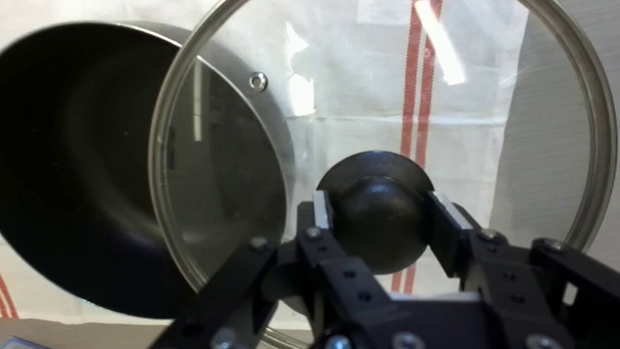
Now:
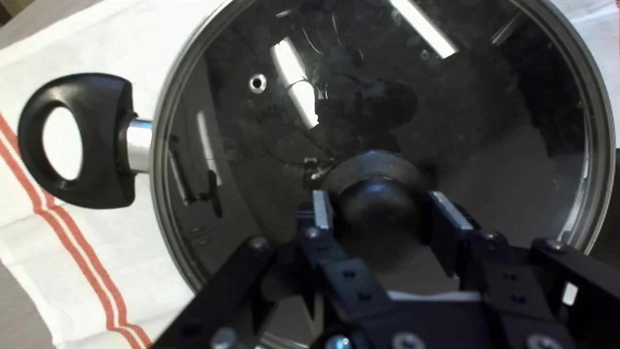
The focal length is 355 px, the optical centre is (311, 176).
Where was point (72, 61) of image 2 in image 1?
out of view
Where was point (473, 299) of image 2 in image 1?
on the gripper
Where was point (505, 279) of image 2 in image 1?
on the gripper
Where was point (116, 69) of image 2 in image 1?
out of view
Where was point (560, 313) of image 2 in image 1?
on the gripper
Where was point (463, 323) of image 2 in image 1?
on the gripper
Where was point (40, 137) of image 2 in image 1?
out of view
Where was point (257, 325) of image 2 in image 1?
on the gripper
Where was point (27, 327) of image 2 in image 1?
out of view
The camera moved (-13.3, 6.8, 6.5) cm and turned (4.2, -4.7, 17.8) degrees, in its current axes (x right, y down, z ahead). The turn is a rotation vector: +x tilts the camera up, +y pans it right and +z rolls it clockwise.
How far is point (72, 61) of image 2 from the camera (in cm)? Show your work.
In image 1: out of view, so can't triangulate
Depth by eye: about 28.4 cm
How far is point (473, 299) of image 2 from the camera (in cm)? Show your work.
In image 1: it moves with the camera, so can't triangulate
Depth by eye: about 9.7 cm
